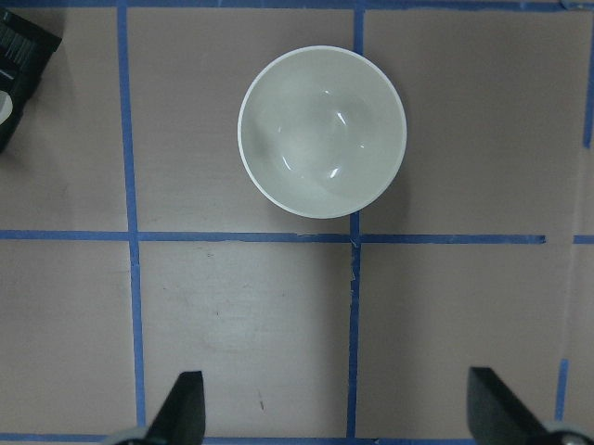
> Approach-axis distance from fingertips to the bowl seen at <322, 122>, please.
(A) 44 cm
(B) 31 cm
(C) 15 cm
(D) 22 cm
(B)
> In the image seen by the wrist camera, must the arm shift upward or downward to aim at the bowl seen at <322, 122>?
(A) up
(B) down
(A)
